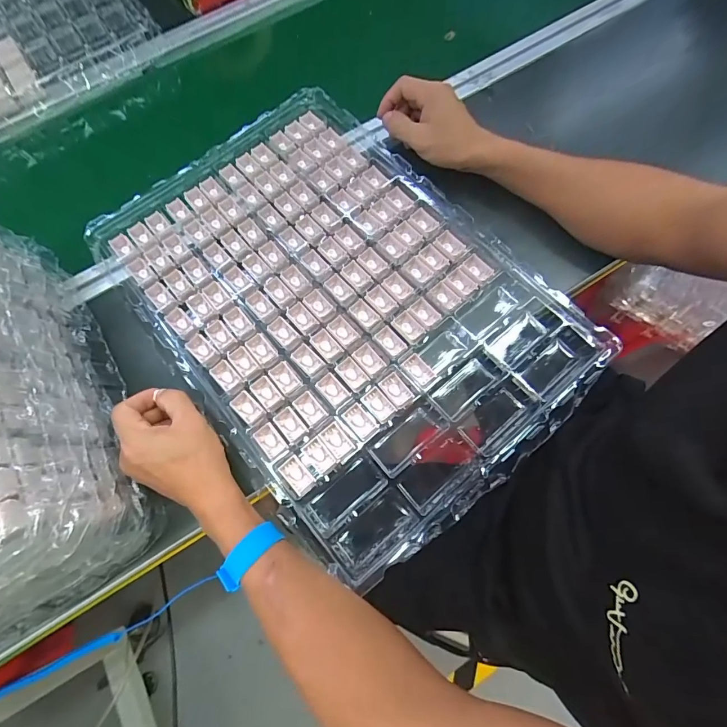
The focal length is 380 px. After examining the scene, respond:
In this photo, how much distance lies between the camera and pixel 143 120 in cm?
62.5

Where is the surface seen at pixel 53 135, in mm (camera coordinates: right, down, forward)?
(-482, -353, 570)

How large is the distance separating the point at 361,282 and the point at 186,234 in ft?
0.72

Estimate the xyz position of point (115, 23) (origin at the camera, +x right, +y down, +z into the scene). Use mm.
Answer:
(-392, -535, 584)

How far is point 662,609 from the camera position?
0.21m

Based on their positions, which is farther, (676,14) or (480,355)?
(676,14)

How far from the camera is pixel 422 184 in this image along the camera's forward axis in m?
0.46

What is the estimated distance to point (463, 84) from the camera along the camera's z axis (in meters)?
0.53

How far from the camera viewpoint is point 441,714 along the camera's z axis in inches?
8.85

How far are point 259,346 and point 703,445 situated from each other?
36.8cm

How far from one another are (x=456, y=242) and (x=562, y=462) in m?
0.26

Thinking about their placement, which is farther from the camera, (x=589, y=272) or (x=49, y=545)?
(x=589, y=272)

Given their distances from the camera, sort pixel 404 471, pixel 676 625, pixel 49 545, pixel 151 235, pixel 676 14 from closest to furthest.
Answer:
1. pixel 676 625
2. pixel 49 545
3. pixel 404 471
4. pixel 151 235
5. pixel 676 14

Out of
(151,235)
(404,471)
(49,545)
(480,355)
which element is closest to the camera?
(49,545)

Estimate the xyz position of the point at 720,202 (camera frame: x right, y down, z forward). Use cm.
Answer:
(31.8, -14.4, 35.2)

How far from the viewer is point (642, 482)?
0.26 meters

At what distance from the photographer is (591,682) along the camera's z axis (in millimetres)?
278

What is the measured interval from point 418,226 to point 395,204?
0.04m

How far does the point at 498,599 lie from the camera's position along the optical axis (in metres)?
0.40

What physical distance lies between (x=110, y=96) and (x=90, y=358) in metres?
0.46

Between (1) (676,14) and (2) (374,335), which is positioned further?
(1) (676,14)

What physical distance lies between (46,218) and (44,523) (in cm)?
62.5

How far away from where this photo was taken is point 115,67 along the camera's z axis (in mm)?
554
